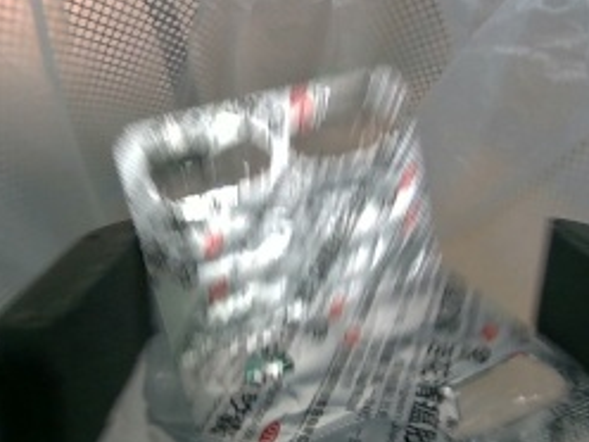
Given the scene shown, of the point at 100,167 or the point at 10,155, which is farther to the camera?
the point at 100,167

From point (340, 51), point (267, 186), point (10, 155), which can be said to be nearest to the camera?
point (267, 186)

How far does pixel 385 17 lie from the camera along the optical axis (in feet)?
0.551

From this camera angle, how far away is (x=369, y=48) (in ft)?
0.603

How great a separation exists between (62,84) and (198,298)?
93 mm

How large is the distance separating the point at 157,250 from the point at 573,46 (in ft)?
0.395

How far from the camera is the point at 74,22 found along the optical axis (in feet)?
0.490

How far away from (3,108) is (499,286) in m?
0.195

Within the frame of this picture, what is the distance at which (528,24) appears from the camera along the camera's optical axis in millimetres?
141

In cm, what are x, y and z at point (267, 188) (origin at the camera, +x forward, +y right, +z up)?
(11.8, -0.6, 0.7)

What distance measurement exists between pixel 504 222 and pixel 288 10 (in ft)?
0.391

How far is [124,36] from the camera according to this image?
16.6 cm

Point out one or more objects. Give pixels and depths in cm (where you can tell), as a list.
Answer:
- bag (556, 41): 13.9 cm
- blurred blister pack (295, 291)

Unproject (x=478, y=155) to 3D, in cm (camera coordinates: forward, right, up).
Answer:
(19.0, 6.8, 2.4)

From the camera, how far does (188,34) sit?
17.9cm

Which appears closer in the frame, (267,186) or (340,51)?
(267,186)

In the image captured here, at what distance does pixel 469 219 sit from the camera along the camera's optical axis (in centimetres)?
22.6

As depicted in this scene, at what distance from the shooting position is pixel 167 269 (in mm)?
109
